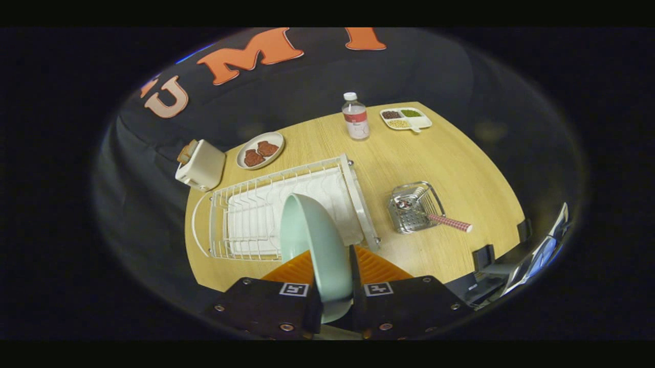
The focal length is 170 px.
What is the Euclidean distance between the counter seen at (x=460, y=168) and the small metal basket seen at (x=414, y=207)? Tell me briefly. Roughly 21.0 cm.
Kindly provide the distance between the pale green plate seen at (x=314, y=245) and the divided tray seen at (x=405, y=118). Tell me briefly. Straight line: 53.5 cm.
What is the distance between the camera and the spot at (x=295, y=145)? Tell me briefly. It's 52.7 cm away.
Can you tell me whether the divided tray seen at (x=405, y=118) or the pale green plate seen at (x=314, y=245) is closer to the camera? Tell me briefly. It's the pale green plate.
Is it the case that the spoon seen at (x=440, y=220) is closer to the camera than the white drip tray seen at (x=256, y=214)? Return a boolean. true
How far is the small metal basket seen at (x=414, y=207) from where the picture was taken? Tell me briefly. About 33.0 cm.
I'd like to know which is nearer the camera: the counter seen at (x=460, y=168) or the cream toaster seen at (x=200, y=164). Tell me briefly. The counter is closest.
What's the distance to the spot at (x=370, y=187) from the camera position? Tell me briefly. The depth is 40.3 cm.
